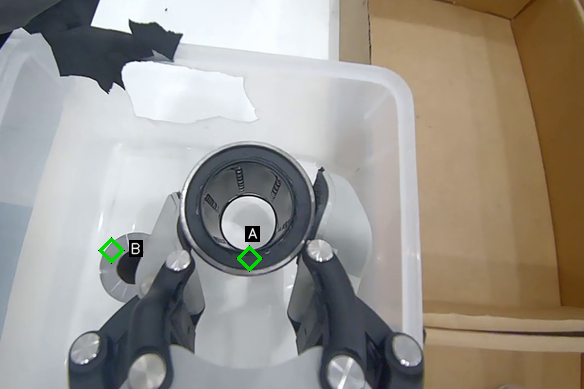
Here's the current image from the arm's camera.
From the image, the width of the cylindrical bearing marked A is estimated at 51 millimeters.
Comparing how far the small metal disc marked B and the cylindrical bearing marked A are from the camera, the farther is the small metal disc.
